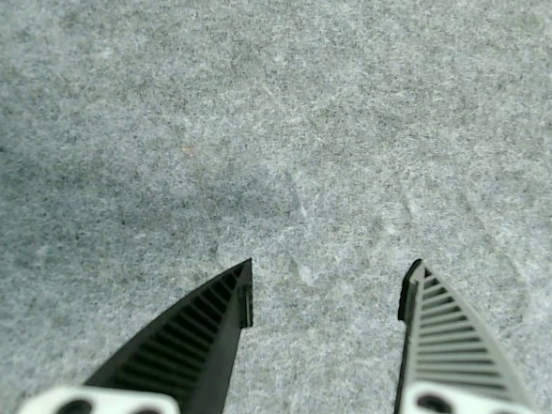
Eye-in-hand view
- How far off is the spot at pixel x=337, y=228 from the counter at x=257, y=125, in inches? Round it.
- Around 2 in, point to point.
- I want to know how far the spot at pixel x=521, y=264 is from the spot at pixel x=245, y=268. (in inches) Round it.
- I get 5 in.
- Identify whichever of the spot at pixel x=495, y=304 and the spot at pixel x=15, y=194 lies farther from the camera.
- The spot at pixel x=495, y=304 lies farther out.
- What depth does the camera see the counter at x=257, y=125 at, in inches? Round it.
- Maybe 6 in.
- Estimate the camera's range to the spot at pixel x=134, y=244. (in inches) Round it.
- About 6 in from the camera.
